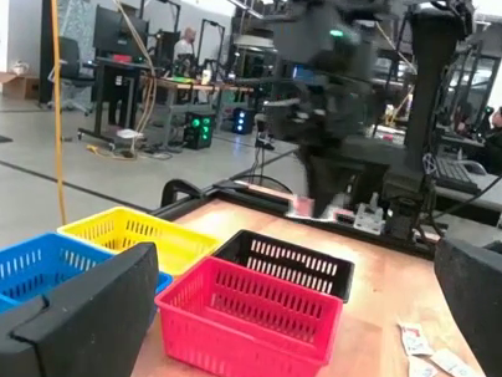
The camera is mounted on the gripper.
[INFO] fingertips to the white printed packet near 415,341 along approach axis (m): 0.268
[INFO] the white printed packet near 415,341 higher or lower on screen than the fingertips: lower
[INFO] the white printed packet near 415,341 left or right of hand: right
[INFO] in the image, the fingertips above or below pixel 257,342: above
